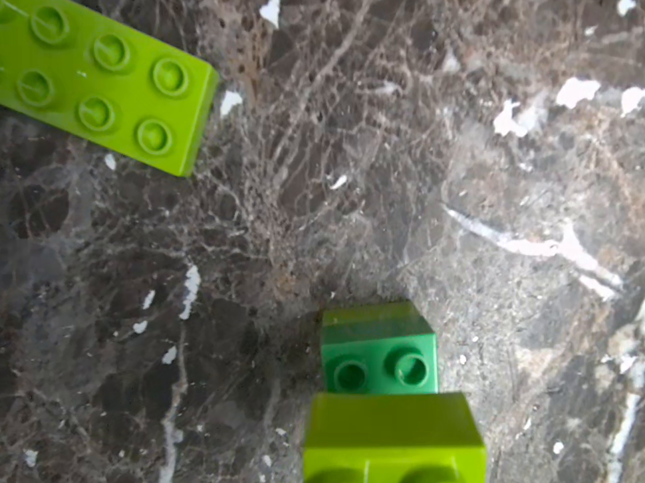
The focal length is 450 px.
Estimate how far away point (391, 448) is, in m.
0.075
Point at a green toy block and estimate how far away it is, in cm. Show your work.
Location: (43, 57)
Edge pixels: (57, 127), (104, 17)
Span in pixels = sqrt((104 - 57)^2 + (127 - 17)^2) = 120 px
Physical span ≈ 3.2 cm
Distance = focal length * physical span / span in pixels = 450 * 3.2 / 120 = 12.0 cm
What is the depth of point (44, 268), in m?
0.144
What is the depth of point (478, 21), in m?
0.141
